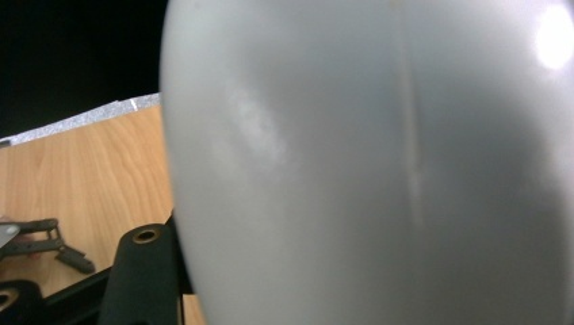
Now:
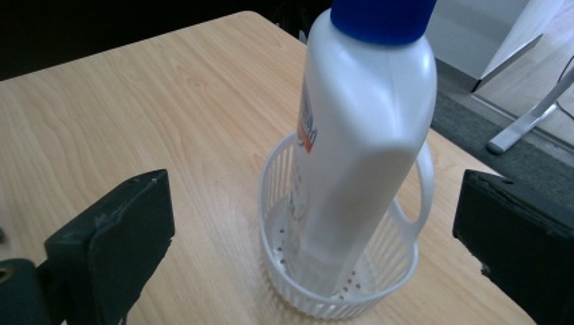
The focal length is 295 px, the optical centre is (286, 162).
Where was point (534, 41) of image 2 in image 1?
out of view
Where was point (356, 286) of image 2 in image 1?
out of view
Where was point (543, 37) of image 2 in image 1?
out of view
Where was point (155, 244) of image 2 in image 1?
on the gripper
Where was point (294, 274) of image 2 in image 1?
out of view
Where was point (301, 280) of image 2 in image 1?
out of view
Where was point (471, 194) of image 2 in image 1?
on the gripper
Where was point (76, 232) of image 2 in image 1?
on the gripper
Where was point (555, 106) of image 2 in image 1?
out of view
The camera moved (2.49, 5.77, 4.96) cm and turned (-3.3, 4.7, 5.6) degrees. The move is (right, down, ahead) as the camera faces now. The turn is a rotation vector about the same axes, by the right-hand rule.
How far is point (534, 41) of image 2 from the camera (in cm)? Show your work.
Match in image 1: out of view, so can't triangulate
Estimated depth ≈ 160.0 cm
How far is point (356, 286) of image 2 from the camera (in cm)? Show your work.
Match in image 1: out of view, so can't triangulate
Estimated depth ≈ 25.2 cm
